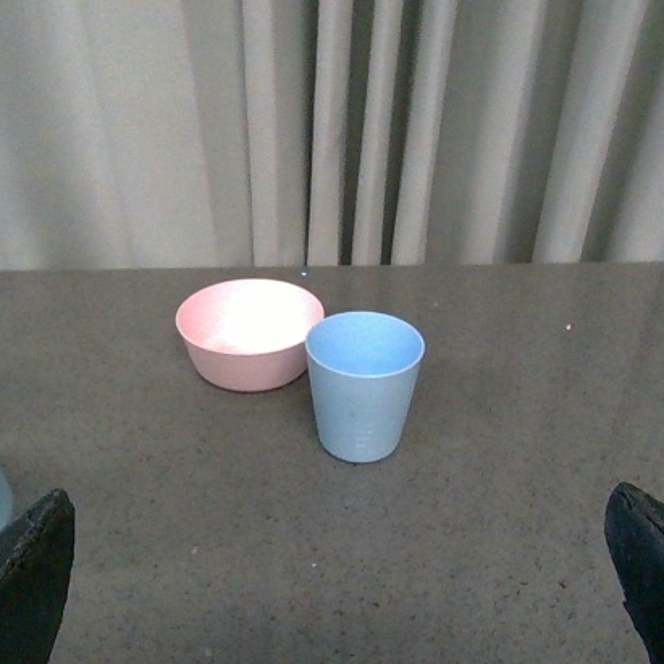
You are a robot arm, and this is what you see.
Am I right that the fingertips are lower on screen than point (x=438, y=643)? No.
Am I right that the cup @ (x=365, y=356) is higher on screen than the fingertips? Yes.
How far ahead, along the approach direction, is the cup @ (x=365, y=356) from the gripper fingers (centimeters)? 32.4 centimeters in the pointing direction.
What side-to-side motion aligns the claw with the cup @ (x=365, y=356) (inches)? Just about 1.9 inches to the right.
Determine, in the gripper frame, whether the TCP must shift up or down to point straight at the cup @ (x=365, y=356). Go down.
